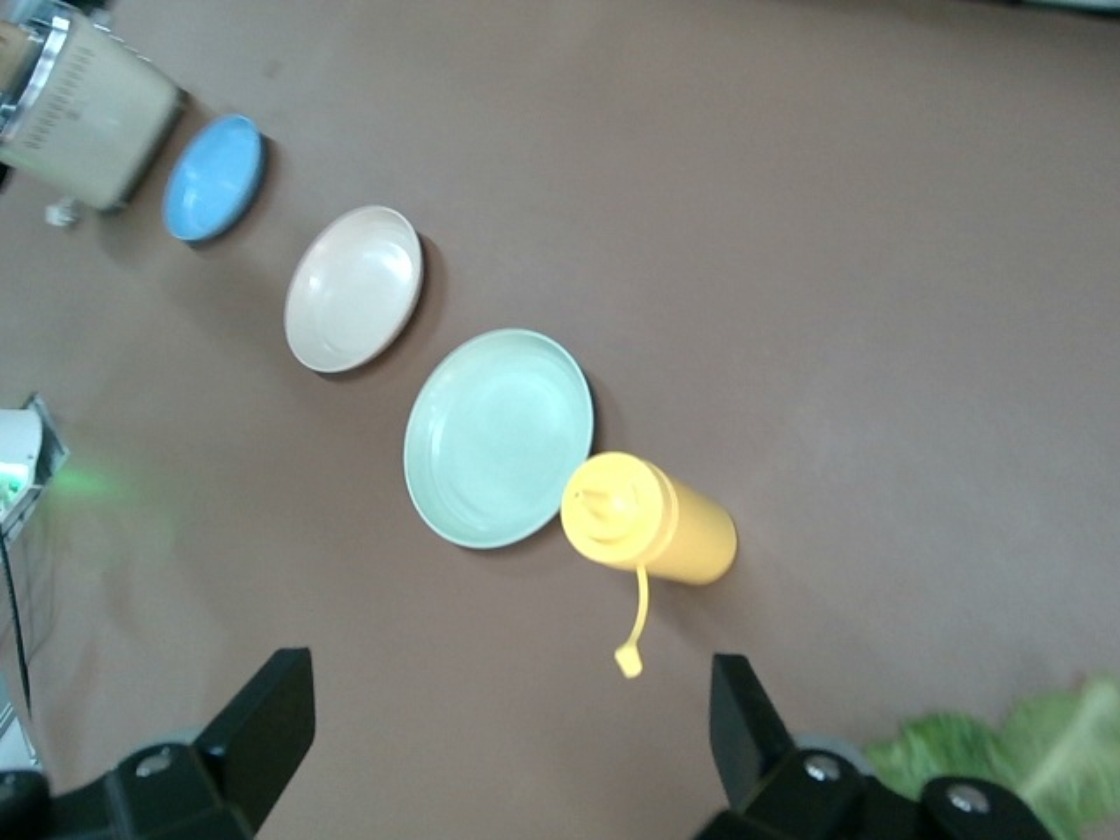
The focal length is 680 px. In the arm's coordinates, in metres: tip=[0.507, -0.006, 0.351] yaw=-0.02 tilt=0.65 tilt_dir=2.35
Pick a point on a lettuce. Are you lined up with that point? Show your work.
Lettuce: pixel (1056, 748)
Spot straight below the gripper: (791, 649)
Gap right in the image ≈ 0.139 m
Gap up in the image ≈ -0.053 m
Image right, in the arm's axes = (cos(yaw), sin(yaw)) = (cos(-0.02), sin(-0.02)) = (1.000, -0.020)
Image up, in the arm's axes = (-sin(yaw), cos(yaw)) = (0.020, 1.000)
Move = gap right · image right + gap up · image up = 0.139 · (1.000, -0.020) + (-0.053) · (0.020, 1.000) = (0.138, -0.056) m
New position = tip + move = (0.507, -0.006) + (0.138, -0.056) = (0.645, -0.062) m
Length of the move = √(0.138² + (-0.056)²) = 0.149 m
Lined up (within 0.02 m)? 0.149 ≥ 0.02, so no
